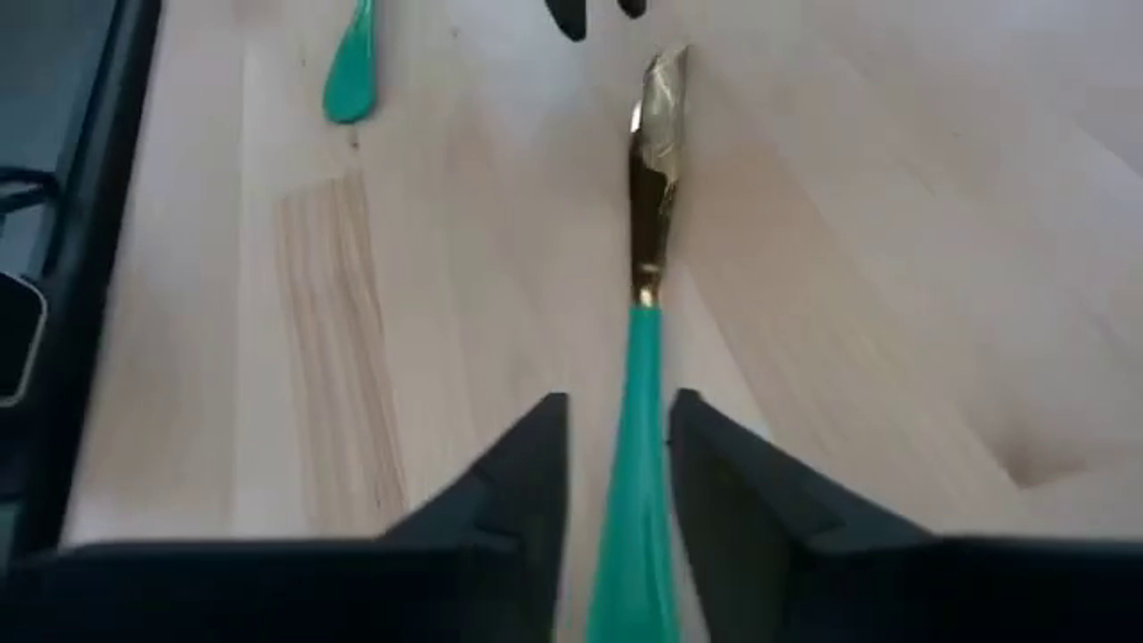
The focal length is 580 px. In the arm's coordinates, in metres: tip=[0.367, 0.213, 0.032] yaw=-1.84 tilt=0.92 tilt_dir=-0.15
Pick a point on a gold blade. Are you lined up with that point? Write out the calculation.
Gold blade: pixel (654, 179)
Spot straight below the gripper: (636, 465)
Error right in the image ≈ 0.010 m
Error up in the image ≈ 0.087 m
Image right, in the arm's axes = (cos(yaw), sin(yaw)) = (cos(-1.84), sin(-1.84)) = (-0.266, -0.964)
Image up, in the arm's axes = (-sin(yaw), cos(yaw)) = (0.964, -0.266)
Move = error right × image right + error up × image up = 0.010 × (-0.266, -0.964) + 0.087 × (0.964, -0.266) = (0.081, -0.033) m
Target = tip + move = (0.367, 0.213) + (0.081, -0.033) = (0.448, 0.180) m
Length of the move = √(0.081² + (-0.033)²) = 0.087 m
Lined up (within 0.02 m)? 0.087 ≥ 0.02, so no
